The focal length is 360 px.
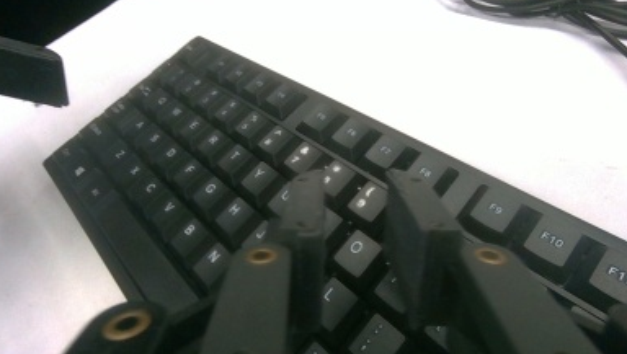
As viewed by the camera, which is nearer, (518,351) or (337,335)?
(518,351)

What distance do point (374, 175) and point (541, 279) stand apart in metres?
0.068

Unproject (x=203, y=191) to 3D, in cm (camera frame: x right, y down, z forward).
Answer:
(-5.0, 0.7, 16.2)

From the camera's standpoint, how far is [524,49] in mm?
188

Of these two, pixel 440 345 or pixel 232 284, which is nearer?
pixel 232 284

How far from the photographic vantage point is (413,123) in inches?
7.07

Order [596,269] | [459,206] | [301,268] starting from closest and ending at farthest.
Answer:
[301,268] → [596,269] → [459,206]

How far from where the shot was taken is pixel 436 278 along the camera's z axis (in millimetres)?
70

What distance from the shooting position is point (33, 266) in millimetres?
192

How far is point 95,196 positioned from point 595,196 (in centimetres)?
22.7

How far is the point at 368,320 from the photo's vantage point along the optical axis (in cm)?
11.4

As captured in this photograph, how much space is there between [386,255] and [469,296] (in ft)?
0.199

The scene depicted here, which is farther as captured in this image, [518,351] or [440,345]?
[440,345]

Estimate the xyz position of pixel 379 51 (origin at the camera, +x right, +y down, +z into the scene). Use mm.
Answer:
(41, -78, 218)

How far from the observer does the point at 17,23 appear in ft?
1.335

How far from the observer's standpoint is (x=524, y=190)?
14.4cm

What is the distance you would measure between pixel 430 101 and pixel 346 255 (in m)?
0.102

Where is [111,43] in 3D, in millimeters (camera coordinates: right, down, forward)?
(-178, -118, 316)

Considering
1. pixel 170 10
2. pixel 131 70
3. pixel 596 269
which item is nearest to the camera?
pixel 596 269

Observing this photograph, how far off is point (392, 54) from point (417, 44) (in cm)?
1.6

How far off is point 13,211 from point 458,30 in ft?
0.959

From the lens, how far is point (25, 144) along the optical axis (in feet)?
0.851

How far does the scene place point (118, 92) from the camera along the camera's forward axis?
26.8 centimetres
